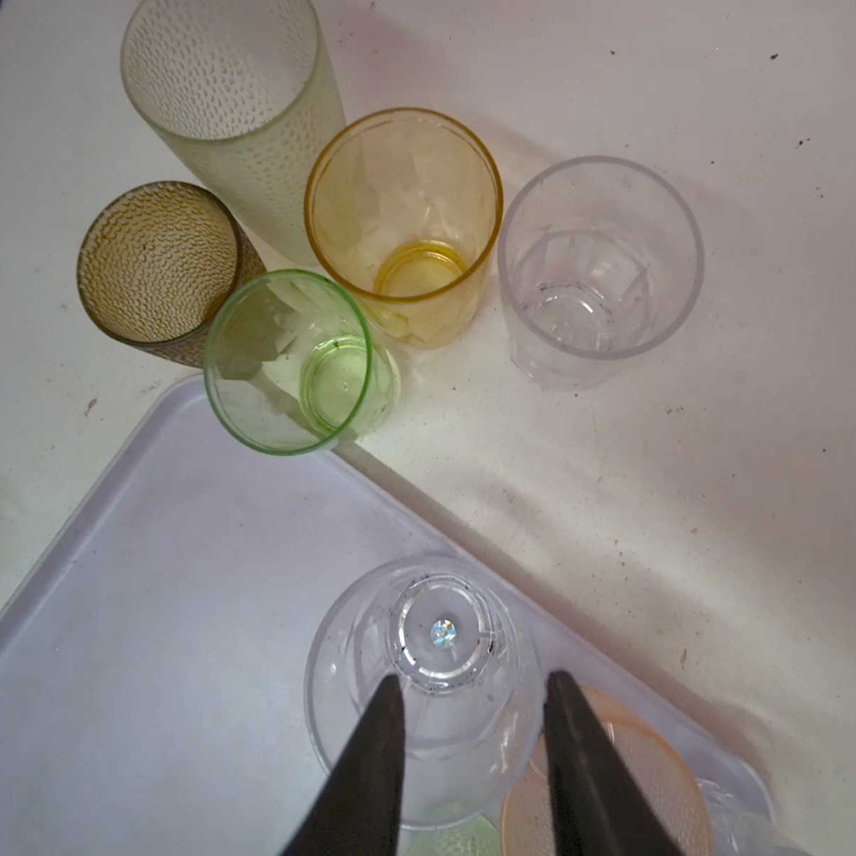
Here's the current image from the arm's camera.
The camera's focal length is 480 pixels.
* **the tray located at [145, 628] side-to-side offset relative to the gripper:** Left: 17.8 cm
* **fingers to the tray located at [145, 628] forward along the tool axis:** 12.2 cm
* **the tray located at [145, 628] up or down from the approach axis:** Down
